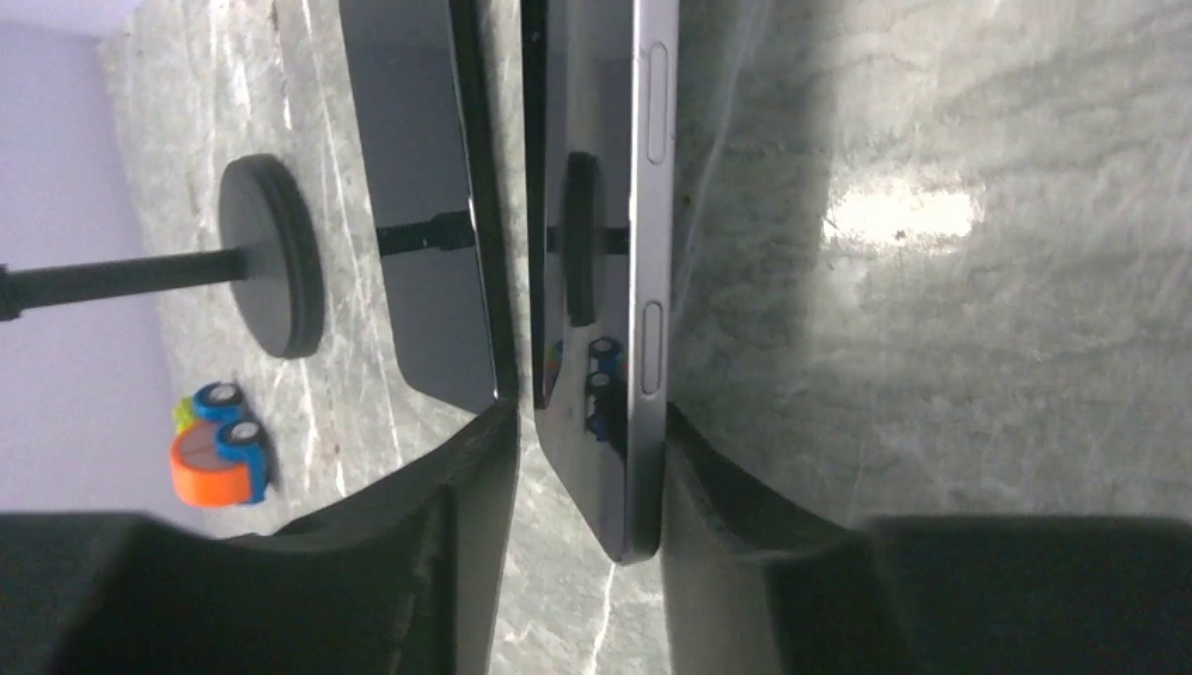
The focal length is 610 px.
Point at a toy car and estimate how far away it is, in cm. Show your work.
Position in the image: (217, 449)
Edges: (171, 447), (265, 443)
Apparent size = sqrt((265 - 171)^2 + (447 - 443)^2) = 94 px
Real size ≈ 6.3 cm
Distance = focal length * real size / apparent size = 610 * 6.3 / 94 = 40.9 cm
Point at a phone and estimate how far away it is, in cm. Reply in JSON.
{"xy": [598, 42], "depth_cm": 11.2}
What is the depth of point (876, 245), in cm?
10.6
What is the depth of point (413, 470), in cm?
9.6
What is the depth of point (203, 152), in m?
0.403
